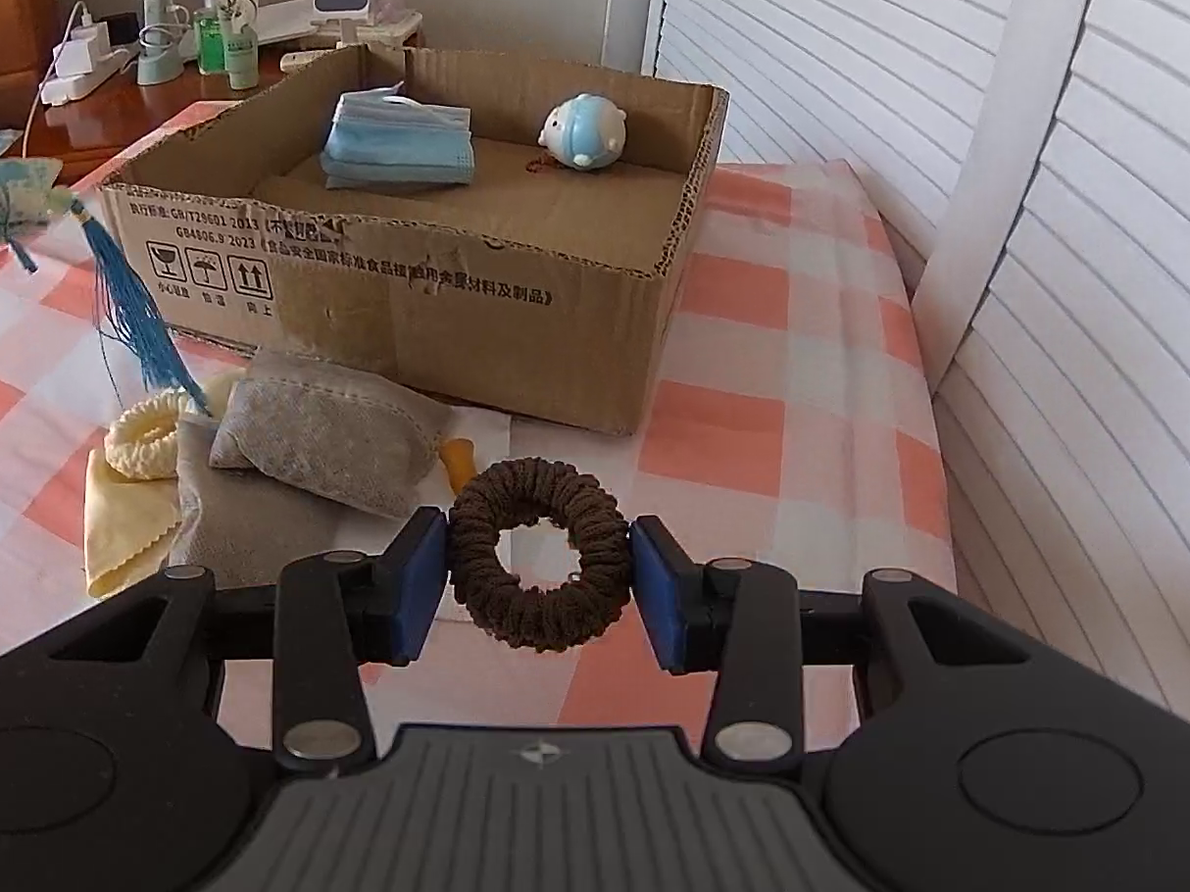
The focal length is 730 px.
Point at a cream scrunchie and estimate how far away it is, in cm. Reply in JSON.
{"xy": [149, 437], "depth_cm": 25.5}
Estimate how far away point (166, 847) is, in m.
0.040
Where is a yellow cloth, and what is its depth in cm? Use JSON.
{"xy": [124, 536], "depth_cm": 22.7}
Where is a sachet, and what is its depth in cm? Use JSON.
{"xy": [12, 188], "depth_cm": 17.0}
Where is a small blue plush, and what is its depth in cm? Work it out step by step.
Pixel: (583, 134)
Edge pixels: (553, 108), (620, 156)
Apparent span = sqrt((620 - 553)^2 + (156 - 108)^2) = 82 px
True span: about 5.0 cm
Distance = focal length * true span / apparent span = 730 * 5.0 / 82 = 44.5 cm
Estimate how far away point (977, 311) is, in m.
0.343
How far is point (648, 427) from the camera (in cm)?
29.1
